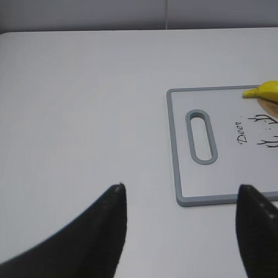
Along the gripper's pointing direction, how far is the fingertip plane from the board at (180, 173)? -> Around 250 mm
